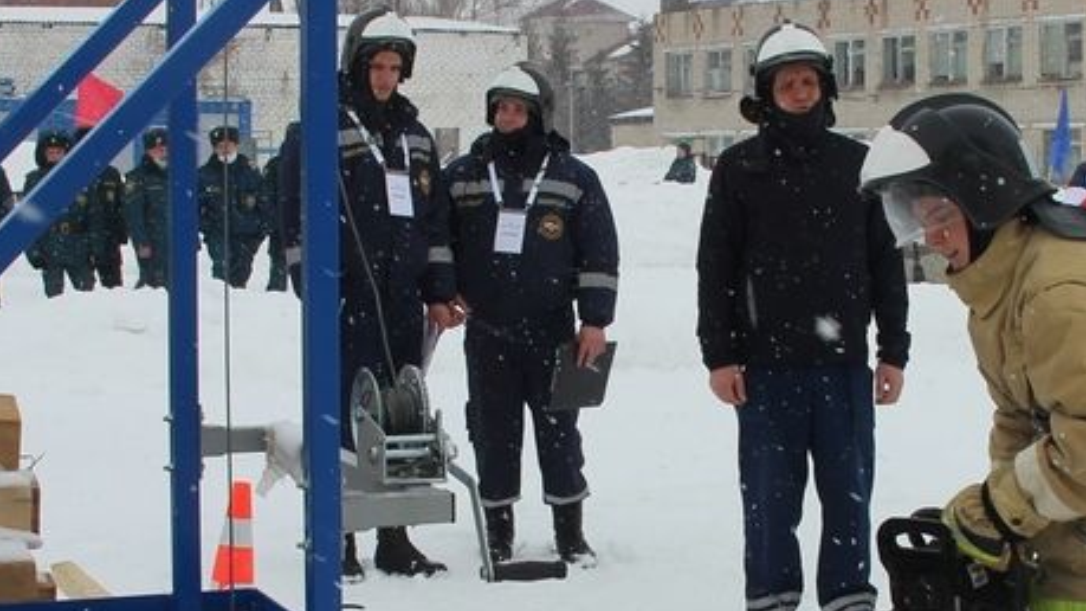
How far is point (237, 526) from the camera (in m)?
6.391
